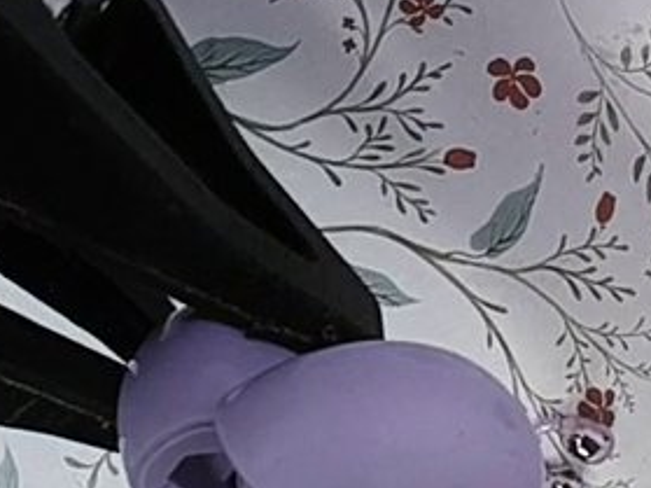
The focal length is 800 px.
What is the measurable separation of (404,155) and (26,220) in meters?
0.16

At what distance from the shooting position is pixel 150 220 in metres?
0.09

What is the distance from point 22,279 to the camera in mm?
136

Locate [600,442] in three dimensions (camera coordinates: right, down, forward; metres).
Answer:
(0.083, 0.060, 0.225)

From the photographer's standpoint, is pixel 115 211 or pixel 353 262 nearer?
pixel 115 211

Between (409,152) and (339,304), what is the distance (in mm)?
133

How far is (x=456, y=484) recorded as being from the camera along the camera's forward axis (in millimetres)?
81

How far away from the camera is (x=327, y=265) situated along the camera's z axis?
112 mm

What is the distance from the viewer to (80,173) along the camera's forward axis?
0.08 metres

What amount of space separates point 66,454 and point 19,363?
0.14 m

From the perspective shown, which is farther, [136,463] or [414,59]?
[414,59]

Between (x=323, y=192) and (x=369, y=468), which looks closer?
(x=369, y=468)

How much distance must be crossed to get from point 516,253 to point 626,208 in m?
0.04

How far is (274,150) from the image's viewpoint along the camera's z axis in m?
0.23

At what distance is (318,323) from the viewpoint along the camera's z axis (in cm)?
10.2

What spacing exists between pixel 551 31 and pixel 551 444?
127 mm

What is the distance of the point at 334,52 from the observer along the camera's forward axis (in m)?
0.23

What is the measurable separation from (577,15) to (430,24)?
0.05 meters

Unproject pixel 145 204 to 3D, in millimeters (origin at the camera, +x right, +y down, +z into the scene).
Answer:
(-20, -4, 86)

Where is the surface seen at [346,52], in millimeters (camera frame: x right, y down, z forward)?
(7, -56, 228)

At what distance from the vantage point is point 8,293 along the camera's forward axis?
21.7 centimetres
